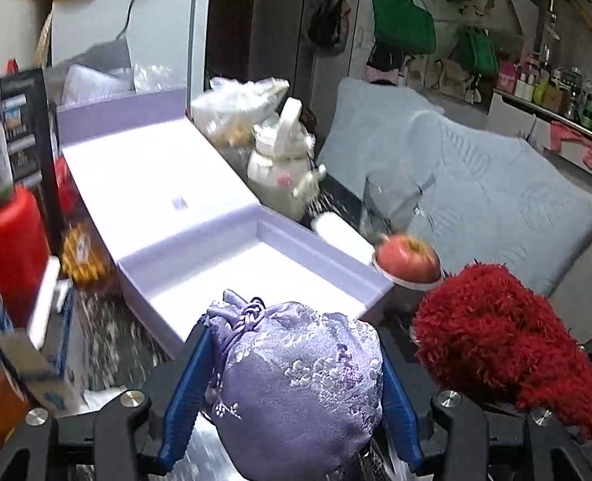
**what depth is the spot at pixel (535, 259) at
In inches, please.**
It's about 18.4 in away.

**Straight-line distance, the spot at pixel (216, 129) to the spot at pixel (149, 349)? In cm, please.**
I'd say 36.4 cm.

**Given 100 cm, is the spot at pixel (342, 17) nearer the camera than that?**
No.

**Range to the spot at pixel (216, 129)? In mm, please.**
The depth is 527 mm.

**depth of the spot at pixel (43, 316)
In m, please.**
Approximately 0.208 m.

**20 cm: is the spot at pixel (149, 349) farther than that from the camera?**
Yes.

